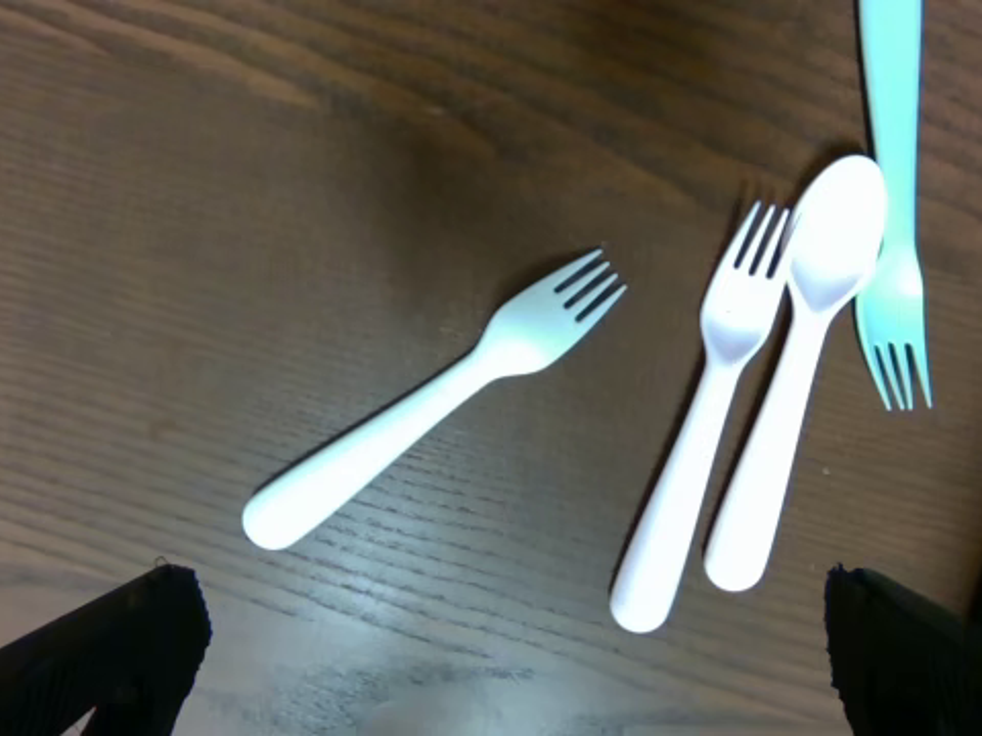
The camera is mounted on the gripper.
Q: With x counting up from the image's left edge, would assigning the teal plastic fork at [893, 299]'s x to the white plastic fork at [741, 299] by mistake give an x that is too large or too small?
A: Too large
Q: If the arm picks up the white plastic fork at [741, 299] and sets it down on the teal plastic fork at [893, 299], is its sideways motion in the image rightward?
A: Yes
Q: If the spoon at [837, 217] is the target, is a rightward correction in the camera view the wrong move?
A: No
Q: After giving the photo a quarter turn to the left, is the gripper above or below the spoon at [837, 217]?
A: Below
